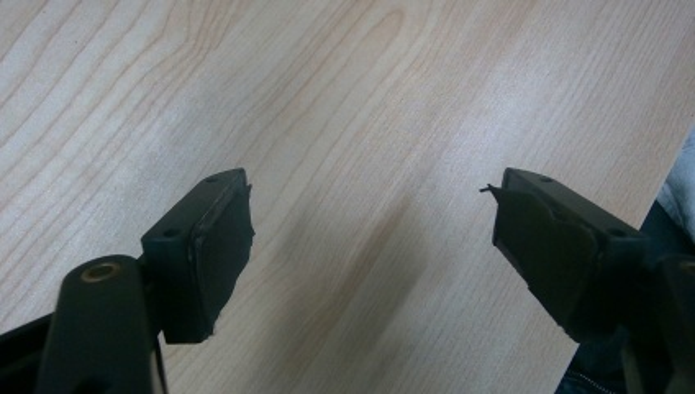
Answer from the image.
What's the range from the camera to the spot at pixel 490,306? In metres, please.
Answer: 0.133 metres
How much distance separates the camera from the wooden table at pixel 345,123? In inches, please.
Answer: 5.2 inches
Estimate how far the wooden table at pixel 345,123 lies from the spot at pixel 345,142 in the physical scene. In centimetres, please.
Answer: 0.7 centimetres
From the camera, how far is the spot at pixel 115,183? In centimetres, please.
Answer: 12.4 centimetres
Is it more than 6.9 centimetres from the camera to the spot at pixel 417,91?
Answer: yes
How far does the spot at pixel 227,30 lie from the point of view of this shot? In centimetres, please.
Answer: 13.2 centimetres
